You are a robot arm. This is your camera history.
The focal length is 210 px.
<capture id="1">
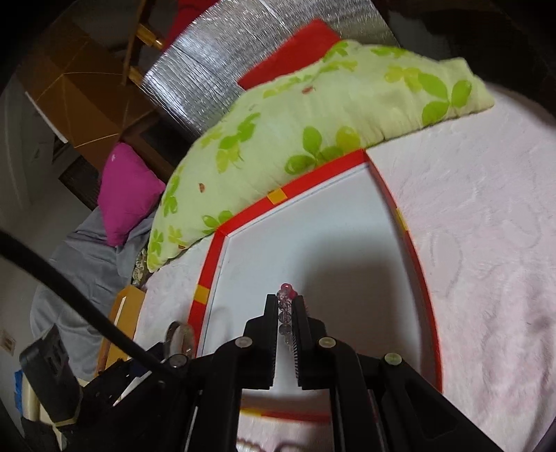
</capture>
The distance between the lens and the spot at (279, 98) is 30.4 cm.
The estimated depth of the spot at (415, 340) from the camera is 11.8 cm.
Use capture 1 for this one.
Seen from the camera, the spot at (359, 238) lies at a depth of 19.8 cm.
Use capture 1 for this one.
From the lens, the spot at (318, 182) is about 27.5 cm away.
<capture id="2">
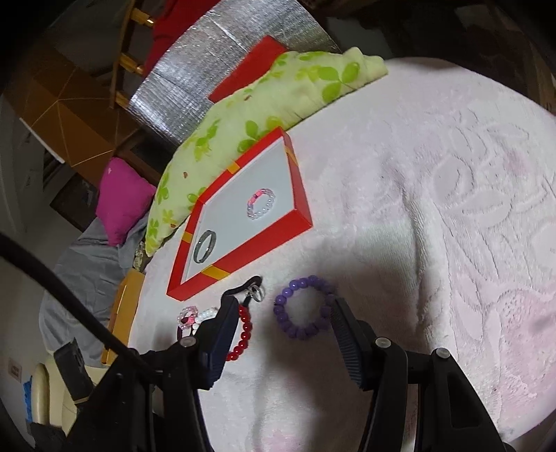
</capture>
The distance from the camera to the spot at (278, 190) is 29.2 cm.
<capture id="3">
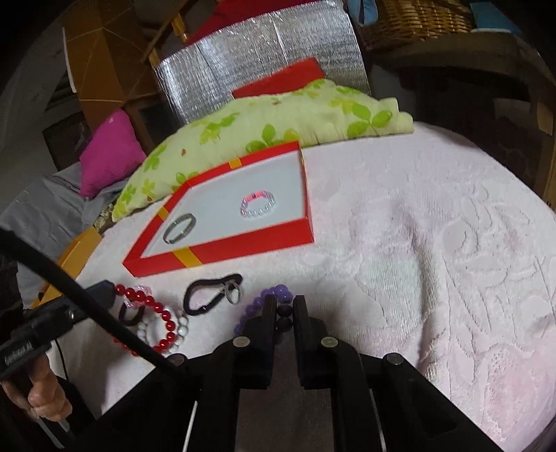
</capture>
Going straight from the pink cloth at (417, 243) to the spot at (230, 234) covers 20.3 cm.
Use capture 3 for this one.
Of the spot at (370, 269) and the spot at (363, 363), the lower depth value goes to the spot at (363, 363).
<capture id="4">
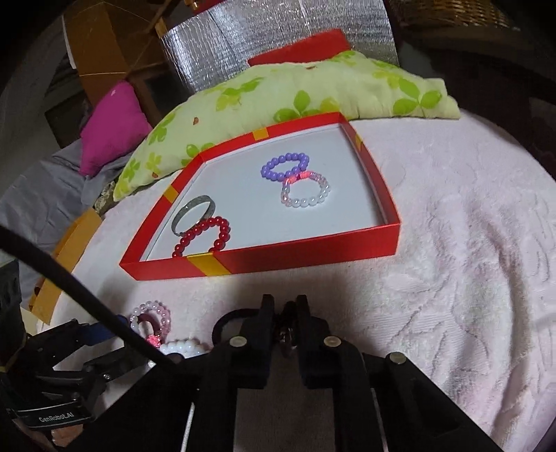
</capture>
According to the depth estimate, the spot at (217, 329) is 13.6 cm from the camera.
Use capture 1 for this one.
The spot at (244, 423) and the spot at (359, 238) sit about 21.9 cm from each other.
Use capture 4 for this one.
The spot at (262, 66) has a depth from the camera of 47.0 cm.
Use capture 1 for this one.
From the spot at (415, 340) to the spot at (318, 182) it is 22.2 cm.
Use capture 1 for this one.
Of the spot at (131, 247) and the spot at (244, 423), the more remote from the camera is the spot at (131, 247).
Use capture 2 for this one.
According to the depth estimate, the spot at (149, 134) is 94.2 cm from the camera.
